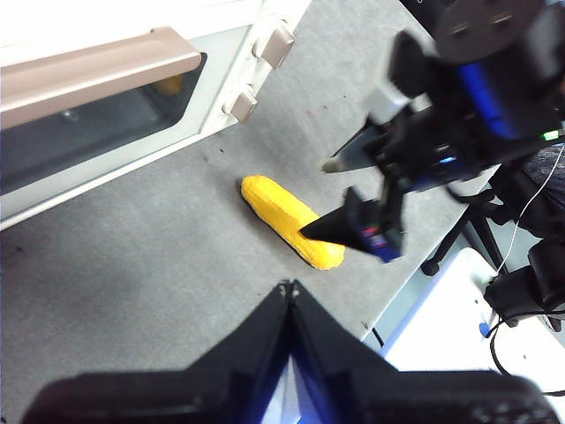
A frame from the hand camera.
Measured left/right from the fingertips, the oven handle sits 3.7in left.
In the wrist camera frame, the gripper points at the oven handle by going up.
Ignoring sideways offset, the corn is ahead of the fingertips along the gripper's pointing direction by 10.9in.
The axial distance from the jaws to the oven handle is 3.6in.
